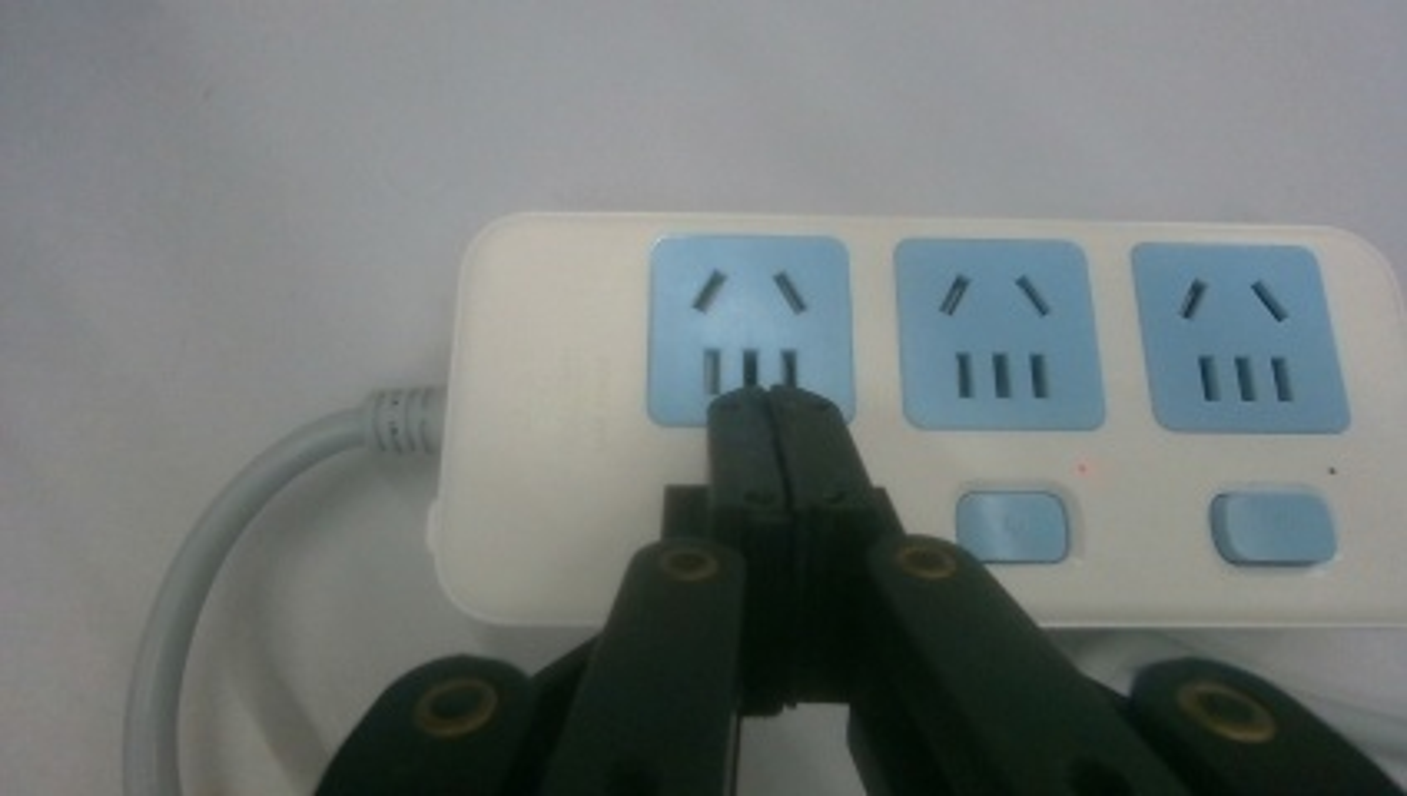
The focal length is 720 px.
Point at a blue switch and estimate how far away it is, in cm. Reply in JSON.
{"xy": [1272, 525], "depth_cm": 11.5}
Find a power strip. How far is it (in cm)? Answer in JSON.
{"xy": [1116, 389], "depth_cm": 12.1}
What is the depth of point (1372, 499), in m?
0.118
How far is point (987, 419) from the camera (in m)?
0.119
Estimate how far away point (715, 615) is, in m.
0.064
